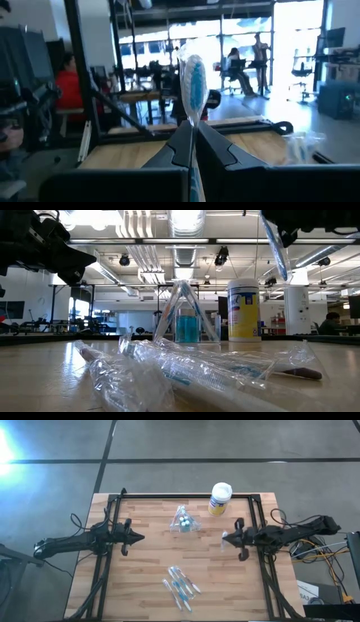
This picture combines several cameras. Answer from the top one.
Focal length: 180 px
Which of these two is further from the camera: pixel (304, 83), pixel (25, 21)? pixel (304, 83)
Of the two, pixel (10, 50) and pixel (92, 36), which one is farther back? pixel (92, 36)
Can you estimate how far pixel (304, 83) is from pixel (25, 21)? ~5.39 m
